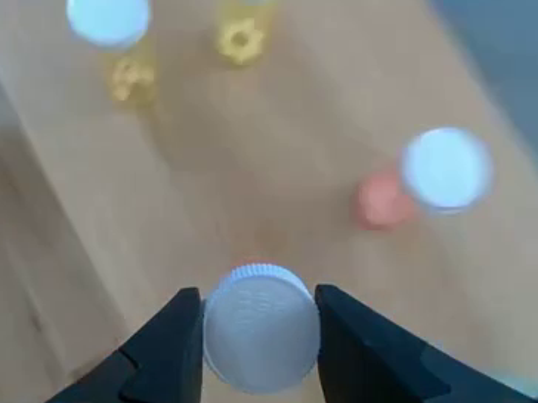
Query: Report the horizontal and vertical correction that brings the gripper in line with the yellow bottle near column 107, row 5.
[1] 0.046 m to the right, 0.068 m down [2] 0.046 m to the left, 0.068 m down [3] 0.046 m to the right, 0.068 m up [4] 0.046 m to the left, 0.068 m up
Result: [4] 0.046 m to the left, 0.068 m up
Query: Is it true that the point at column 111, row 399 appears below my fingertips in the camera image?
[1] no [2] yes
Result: [2] yes
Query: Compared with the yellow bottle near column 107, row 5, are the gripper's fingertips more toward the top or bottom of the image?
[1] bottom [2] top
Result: [1] bottom
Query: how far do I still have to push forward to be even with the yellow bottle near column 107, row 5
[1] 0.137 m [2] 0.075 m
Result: [2] 0.075 m
